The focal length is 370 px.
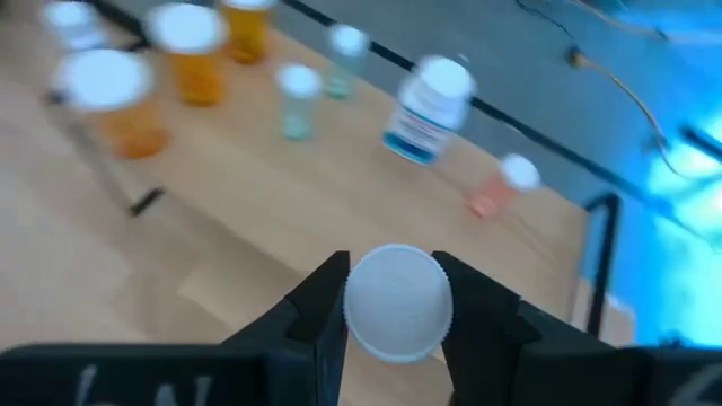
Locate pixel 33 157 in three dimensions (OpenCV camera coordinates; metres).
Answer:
(-0.368, -0.050, 0.404)

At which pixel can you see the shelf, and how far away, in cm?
[282, 192], 28.6 cm

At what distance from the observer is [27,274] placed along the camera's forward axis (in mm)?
352

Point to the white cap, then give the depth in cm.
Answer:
[396, 300], 8.9 cm

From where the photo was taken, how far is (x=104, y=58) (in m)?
0.229

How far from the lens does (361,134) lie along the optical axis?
0.330 metres

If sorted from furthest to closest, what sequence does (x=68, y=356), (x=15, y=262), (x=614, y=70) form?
(x=614, y=70) > (x=15, y=262) > (x=68, y=356)

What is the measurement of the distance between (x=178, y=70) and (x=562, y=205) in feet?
1.155

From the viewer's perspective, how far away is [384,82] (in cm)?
167.9

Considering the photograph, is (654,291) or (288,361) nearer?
(288,361)

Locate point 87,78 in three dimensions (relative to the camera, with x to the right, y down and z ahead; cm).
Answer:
(-16.7, -7.5, 21.9)

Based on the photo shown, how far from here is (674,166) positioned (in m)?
1.831

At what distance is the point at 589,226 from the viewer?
1.128 feet

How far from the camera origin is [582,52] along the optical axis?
2051 millimetres

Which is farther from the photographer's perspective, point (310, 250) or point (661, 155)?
point (661, 155)

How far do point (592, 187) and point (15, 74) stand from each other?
192.5 centimetres

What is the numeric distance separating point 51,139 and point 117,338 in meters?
0.250

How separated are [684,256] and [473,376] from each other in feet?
6.948

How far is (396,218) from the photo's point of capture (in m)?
0.298
